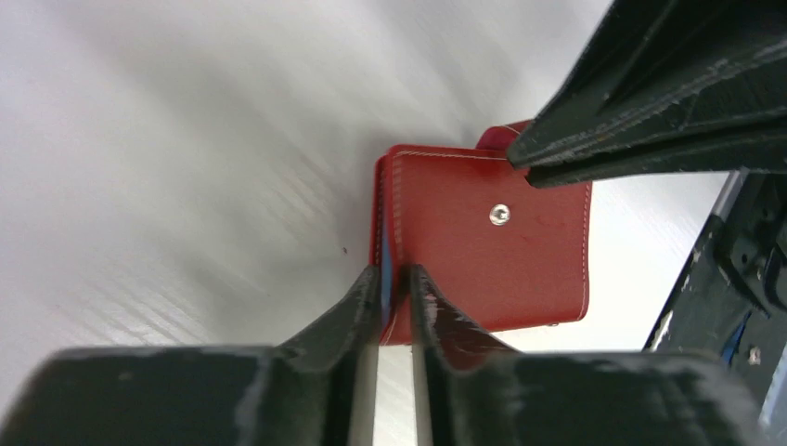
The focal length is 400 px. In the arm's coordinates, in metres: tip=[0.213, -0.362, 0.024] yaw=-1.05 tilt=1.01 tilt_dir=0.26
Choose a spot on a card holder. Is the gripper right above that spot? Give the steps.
Card holder: at (483, 252)
Spot straight below the gripper: (394, 274)
Gap right in the image ~ 0.037 m
Gap up in the image ~ 0.008 m
Image right, in the arm's axes = (cos(yaw), sin(yaw)) = (cos(-1.05), sin(-1.05)) = (0.498, -0.867)
Image up, in the arm's axes = (-sin(yaw), cos(yaw)) = (0.867, 0.498)
Move = gap right * image right + gap up * image up = 0.037 * (0.498, -0.867) + 0.008 * (0.867, 0.498) = (0.025, -0.028) m
Goal = tip + move = (0.213, -0.362) + (0.025, -0.028) = (0.238, -0.390) m
Distance to move = sqrt(0.025**2 + (-0.028)**2) = 0.038 m
Lined up (within 0.02 m)? 0.038 >= 0.02, so no
